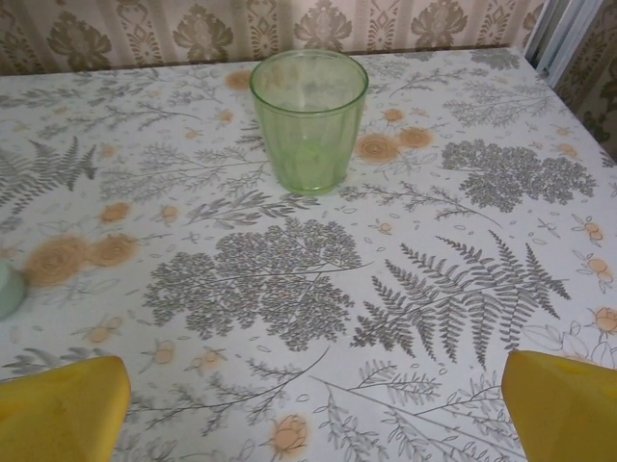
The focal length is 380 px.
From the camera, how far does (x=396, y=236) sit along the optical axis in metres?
0.293

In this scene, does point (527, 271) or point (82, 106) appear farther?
point (82, 106)

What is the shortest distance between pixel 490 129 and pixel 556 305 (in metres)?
0.191

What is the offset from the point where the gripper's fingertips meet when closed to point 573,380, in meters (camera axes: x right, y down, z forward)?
(0.050, -0.006, -0.020)

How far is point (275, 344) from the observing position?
0.792ft

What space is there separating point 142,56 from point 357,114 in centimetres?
33.0

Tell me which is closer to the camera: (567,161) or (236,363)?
(236,363)

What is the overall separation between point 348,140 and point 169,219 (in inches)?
6.13

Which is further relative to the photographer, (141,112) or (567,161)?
(141,112)

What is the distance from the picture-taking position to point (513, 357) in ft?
0.297

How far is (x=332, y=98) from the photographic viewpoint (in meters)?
0.291

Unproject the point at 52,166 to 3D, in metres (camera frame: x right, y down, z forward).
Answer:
(-0.238, -0.060, 0.343)

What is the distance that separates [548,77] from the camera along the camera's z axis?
18.58 inches

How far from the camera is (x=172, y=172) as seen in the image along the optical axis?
33.6 centimetres

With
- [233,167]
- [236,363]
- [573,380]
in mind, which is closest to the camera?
[573,380]

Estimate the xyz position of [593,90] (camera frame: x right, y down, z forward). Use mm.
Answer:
(327, -162, 432)

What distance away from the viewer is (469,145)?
1.169ft

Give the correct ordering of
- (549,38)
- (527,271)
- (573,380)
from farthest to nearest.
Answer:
1. (549,38)
2. (527,271)
3. (573,380)

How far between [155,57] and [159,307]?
0.339 meters

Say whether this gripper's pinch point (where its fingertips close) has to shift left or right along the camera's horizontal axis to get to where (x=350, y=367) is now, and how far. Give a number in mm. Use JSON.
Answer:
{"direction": "right", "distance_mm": 23}

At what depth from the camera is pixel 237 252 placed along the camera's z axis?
0.284m

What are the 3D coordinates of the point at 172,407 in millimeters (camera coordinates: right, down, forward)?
(-82, 104, 219)

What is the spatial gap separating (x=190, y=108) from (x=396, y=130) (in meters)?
0.215

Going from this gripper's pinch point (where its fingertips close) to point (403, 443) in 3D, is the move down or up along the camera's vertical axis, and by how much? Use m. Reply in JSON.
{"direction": "down", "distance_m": 0.083}

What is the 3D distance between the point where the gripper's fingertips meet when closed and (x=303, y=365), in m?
0.148

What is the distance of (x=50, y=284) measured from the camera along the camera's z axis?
0.880ft

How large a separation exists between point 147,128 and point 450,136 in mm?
301
